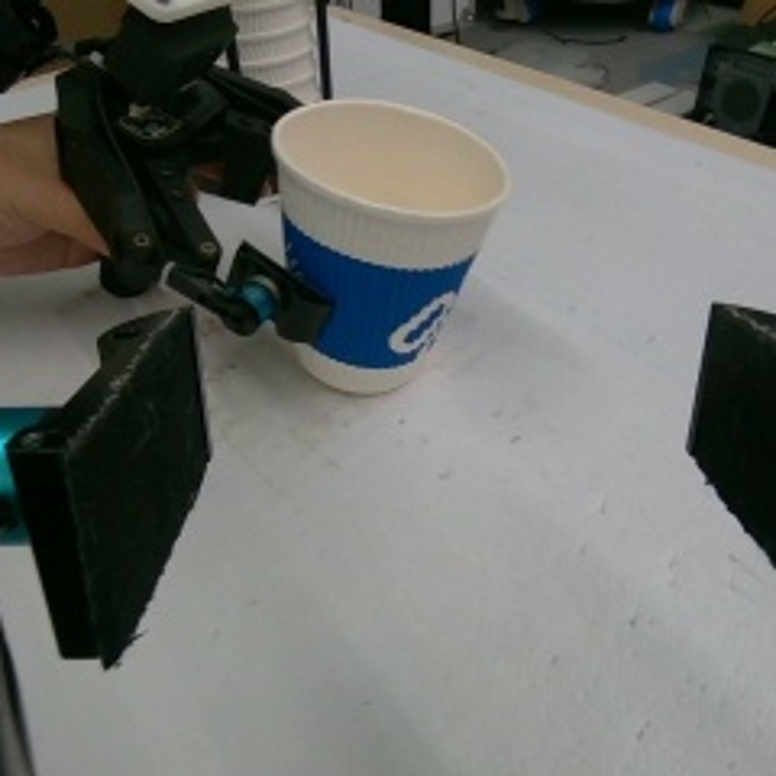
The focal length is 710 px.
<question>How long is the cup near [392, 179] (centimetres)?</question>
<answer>10.6 cm</answer>
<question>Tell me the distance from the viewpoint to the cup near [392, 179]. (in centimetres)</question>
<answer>27.8 cm</answer>
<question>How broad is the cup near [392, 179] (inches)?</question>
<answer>2.8 in</answer>
